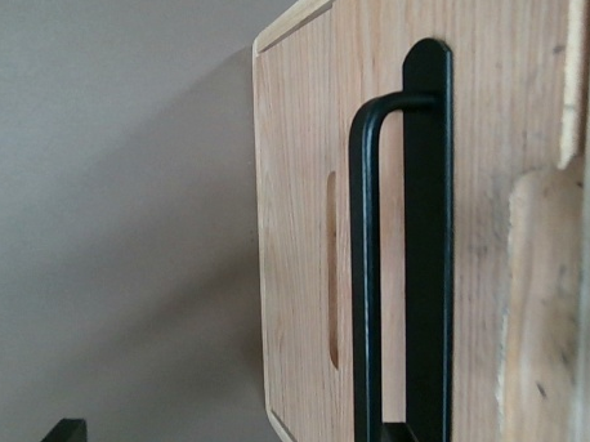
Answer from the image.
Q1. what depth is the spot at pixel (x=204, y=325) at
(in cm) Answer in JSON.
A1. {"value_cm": 42.7}

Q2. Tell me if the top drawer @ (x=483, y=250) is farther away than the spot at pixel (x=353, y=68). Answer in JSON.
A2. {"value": false}

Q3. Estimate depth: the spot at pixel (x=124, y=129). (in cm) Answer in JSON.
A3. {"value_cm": 39.0}

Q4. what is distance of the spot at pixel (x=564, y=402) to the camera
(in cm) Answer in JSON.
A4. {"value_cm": 14.7}

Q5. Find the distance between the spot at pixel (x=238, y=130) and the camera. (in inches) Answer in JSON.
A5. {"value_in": 16.7}

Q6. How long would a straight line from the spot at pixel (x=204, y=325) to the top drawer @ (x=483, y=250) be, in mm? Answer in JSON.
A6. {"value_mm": 302}

